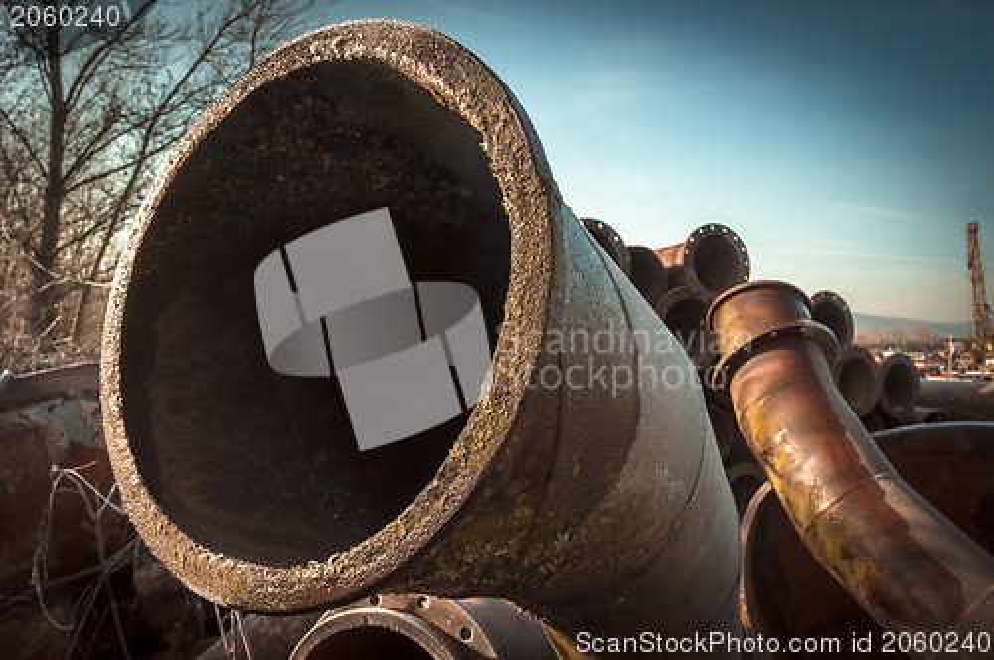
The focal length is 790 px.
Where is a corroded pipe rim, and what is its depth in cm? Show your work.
Location: (511, 342)
Endpoints: (253, 609), (468, 52)
Span in the image = √((468 - 253)² + (609 - 52)²) = 597 px
Physical span ≈ 75.3 cm
Distance from the camera = focal length × physical span / span in the image = 790 × 75.3 / 597 = 99.6 cm
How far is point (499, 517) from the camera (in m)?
0.953
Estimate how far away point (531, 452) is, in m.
0.940
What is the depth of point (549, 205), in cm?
98.6
